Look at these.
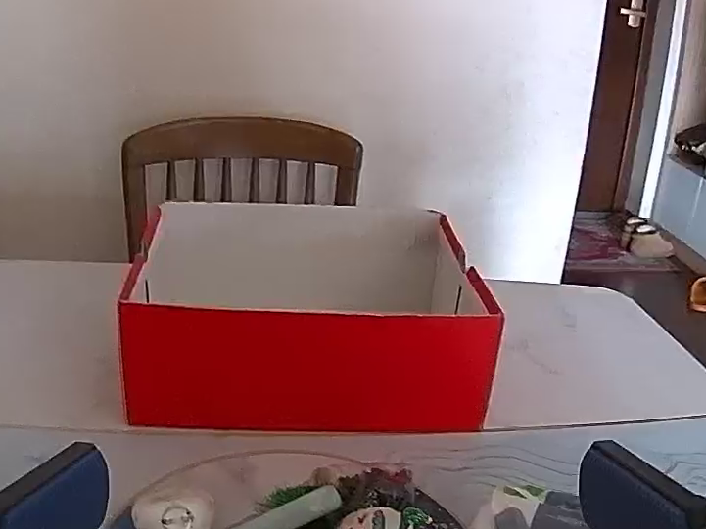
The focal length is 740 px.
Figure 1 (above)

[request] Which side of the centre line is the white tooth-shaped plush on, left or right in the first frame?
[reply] left
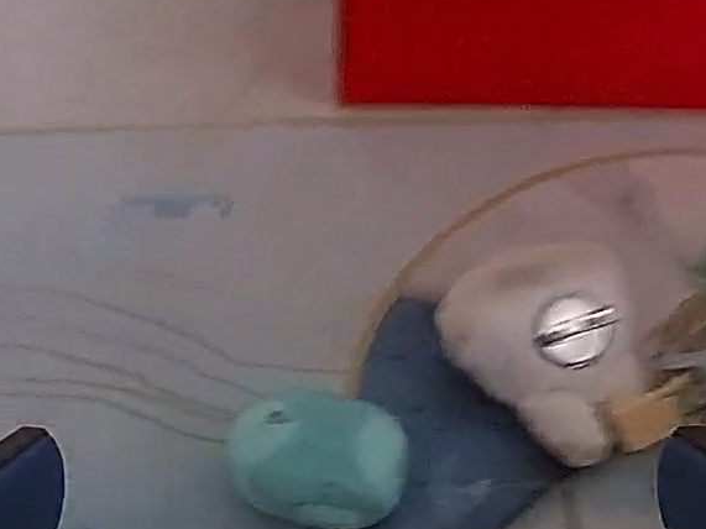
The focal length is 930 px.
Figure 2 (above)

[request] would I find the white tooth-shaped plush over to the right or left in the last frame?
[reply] right
